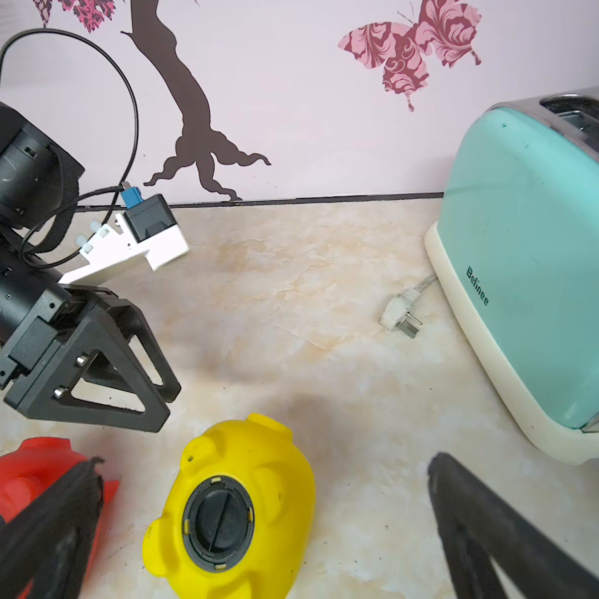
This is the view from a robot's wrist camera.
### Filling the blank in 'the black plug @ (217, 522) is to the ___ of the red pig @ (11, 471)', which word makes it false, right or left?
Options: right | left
left

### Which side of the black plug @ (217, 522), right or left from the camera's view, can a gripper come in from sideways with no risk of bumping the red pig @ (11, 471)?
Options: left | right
right

